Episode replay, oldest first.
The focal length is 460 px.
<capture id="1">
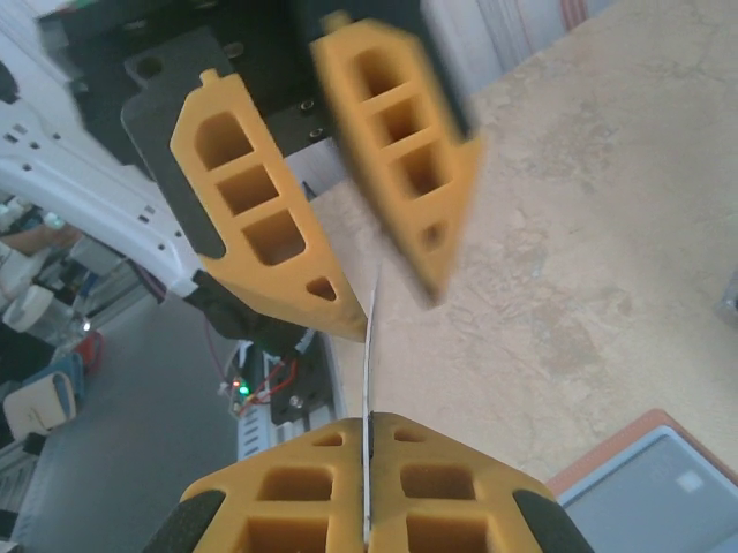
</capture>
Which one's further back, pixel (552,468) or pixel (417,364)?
Out of pixel (552,468) and pixel (417,364), the one further from the camera is pixel (417,364).
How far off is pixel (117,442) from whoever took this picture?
Pixel (117,442) is at a depth of 58.7cm.
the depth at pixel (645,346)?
Pixel (645,346) has a depth from the camera of 32.1cm.
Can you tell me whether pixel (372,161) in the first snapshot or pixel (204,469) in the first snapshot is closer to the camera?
Checking pixel (372,161) in the first snapshot against pixel (204,469) in the first snapshot, the one with less depth is pixel (372,161) in the first snapshot.
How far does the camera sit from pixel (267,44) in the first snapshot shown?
The distance between the camera and pixel (267,44) in the first snapshot shown comes out to 11.9cm.
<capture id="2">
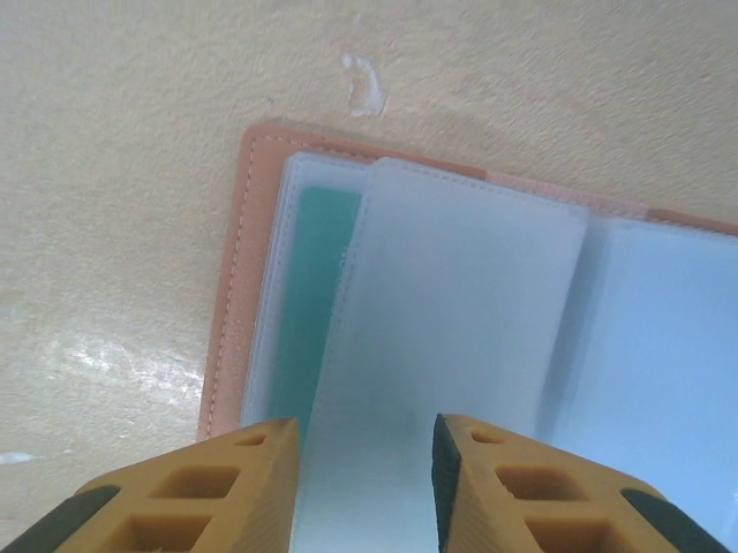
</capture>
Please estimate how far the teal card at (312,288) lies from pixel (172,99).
Pixel (172,99) lies at a distance from the teal card at (312,288) of about 5.5cm.
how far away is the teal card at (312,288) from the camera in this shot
The distance between the lens and the teal card at (312,288) is 11.1cm.
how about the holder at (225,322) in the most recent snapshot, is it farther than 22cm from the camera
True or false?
false
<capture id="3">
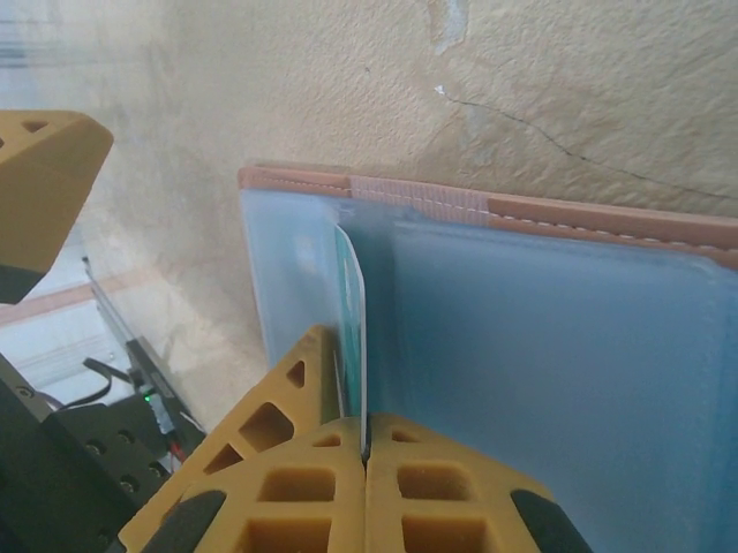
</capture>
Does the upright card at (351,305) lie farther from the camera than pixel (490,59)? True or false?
true
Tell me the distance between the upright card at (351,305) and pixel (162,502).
Between the upright card at (351,305) and pixel (162,502), the distance is 6.1cm.
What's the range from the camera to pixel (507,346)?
From the viewpoint of this photo, pixel (507,346) is 8.8cm away.
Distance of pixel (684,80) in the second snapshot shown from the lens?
Pixel (684,80) in the second snapshot shown appears at a camera distance of 11.2cm.
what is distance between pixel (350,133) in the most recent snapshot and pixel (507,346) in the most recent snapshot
The actual distance between pixel (350,133) in the most recent snapshot and pixel (507,346) in the most recent snapshot is close to 6.1cm.
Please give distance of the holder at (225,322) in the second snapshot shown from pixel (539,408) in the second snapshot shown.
The holder at (225,322) in the second snapshot shown and pixel (539,408) in the second snapshot shown are 8.4cm apart.
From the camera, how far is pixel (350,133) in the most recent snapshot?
Looking through the camera, pixel (350,133) in the most recent snapshot is about 10.8cm away.
